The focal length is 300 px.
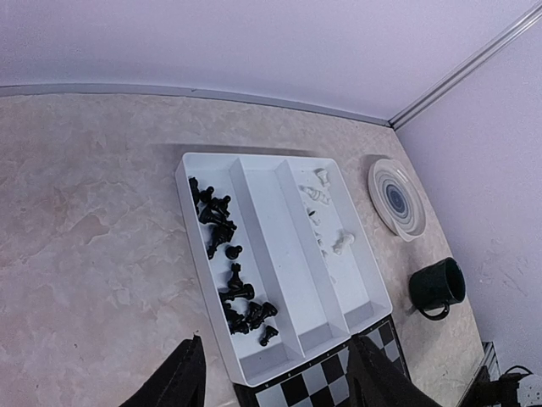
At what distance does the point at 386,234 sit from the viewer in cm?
54.5

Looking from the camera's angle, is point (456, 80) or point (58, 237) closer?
point (58, 237)

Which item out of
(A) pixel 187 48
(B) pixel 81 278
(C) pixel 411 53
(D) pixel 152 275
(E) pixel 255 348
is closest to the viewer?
(B) pixel 81 278

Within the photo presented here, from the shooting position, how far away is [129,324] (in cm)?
25.3

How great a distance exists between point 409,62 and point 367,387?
701 millimetres

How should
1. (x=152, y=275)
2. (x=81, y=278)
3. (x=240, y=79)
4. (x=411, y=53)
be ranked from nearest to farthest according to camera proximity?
(x=81, y=278) < (x=152, y=275) < (x=240, y=79) < (x=411, y=53)

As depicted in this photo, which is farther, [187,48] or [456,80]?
[456,80]

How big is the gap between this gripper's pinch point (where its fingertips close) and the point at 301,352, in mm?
242

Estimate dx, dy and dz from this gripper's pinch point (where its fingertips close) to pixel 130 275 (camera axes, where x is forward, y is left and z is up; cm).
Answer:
(18.1, 14.4, -2.2)

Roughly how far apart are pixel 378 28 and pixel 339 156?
0.26 metres

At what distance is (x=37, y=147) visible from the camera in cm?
26.6

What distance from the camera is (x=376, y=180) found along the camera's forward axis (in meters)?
0.59

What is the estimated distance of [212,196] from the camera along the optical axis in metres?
0.37

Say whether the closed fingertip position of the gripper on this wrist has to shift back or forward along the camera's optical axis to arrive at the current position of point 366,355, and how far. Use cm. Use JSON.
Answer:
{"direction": "back", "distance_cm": 1.8}

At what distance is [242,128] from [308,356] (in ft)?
1.11

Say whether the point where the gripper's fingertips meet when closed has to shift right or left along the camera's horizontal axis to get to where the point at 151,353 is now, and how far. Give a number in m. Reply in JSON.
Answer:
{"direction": "left", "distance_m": 0.119}

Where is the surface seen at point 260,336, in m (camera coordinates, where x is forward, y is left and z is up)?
(0.321, 0.013, -0.151)

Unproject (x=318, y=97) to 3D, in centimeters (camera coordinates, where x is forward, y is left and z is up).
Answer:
(62.4, -10.1, 23.5)

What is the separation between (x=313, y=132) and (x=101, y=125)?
37.8 centimetres

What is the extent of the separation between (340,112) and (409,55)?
0.22m

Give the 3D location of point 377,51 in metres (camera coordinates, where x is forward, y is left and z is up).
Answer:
(0.525, -0.213, 0.308)

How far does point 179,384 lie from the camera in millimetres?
68

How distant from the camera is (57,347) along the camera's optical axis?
0.20 metres

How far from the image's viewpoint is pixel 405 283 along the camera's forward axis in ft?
1.70

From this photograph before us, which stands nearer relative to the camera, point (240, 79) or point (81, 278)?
point (81, 278)

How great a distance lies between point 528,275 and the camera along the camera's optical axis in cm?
57.7

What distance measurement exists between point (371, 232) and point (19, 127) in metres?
0.57
